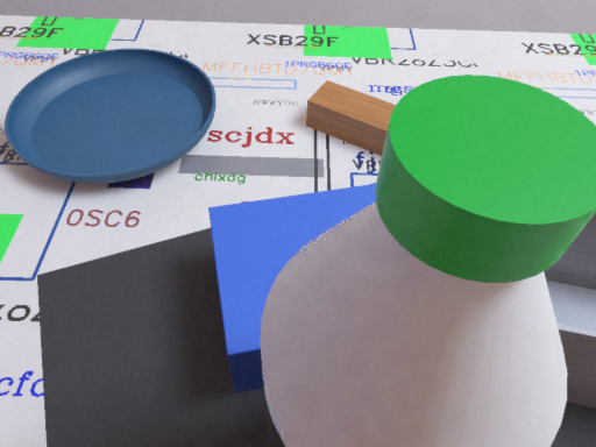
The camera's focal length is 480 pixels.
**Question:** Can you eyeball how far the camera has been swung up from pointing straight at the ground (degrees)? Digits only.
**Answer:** 39

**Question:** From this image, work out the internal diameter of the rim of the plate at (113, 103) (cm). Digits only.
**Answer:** 14

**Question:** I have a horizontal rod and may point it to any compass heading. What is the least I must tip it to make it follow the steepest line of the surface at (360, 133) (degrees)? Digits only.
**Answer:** 90

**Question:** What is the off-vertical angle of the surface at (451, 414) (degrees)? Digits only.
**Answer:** 29

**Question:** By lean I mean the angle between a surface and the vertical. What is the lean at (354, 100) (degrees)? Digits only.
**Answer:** 90

